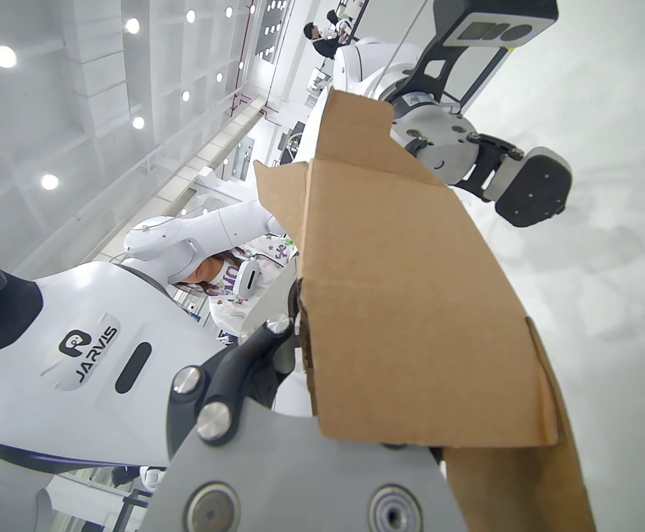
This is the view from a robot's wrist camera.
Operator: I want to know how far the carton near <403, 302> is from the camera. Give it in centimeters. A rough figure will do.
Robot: ~7 centimeters
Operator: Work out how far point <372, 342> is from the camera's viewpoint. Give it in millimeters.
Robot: ~64 millimeters
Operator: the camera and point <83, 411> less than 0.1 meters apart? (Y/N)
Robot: N
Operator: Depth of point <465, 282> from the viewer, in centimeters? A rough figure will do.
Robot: ~8 centimeters
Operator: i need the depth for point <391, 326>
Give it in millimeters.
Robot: ~68 millimeters
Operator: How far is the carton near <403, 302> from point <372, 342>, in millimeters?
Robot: ~17 millimeters
